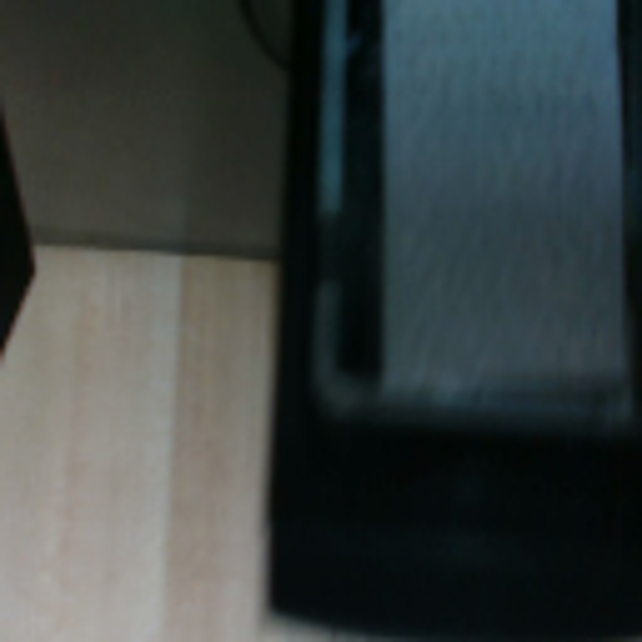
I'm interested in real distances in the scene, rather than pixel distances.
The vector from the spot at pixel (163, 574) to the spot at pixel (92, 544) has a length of 2.4 cm.
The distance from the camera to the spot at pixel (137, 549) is 20.5 cm.
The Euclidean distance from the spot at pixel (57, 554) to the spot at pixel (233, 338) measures 7.8 cm.
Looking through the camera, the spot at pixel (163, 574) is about 20.5 cm away.
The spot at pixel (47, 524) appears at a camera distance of 20.6 cm.
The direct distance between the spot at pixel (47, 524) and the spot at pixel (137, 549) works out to 3.1 cm.
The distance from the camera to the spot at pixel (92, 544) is 20.6 cm.
